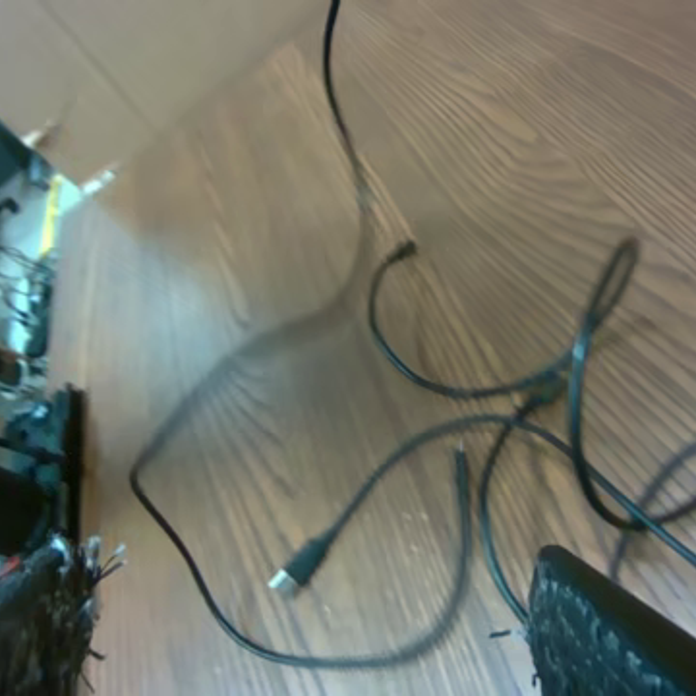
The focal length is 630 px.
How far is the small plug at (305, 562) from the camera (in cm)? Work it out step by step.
Actual size ≈ 4.9 cm
Edges: (278, 592), (331, 536)
Size in pixels = sqrt((331 - 278)^2 + (592 - 536)^2) = 77 px
Distance from the camera = focal length * actual size / size in pixels = 630 * 4.9 / 77 = 40.1 cm
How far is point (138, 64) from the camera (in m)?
0.825
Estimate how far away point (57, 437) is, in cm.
58.2
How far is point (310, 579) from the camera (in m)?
0.392
